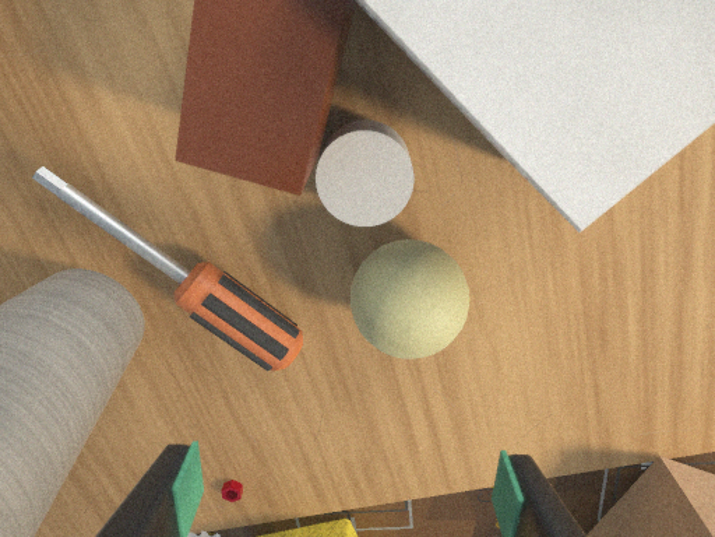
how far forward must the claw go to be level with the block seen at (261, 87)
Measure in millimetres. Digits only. 43
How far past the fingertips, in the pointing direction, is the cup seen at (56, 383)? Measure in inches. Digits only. 1.4
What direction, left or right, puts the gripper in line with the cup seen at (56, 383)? left
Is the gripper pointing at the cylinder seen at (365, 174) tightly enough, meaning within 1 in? No.
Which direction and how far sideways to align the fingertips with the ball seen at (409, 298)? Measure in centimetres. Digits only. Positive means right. +1.8
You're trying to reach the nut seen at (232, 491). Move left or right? left
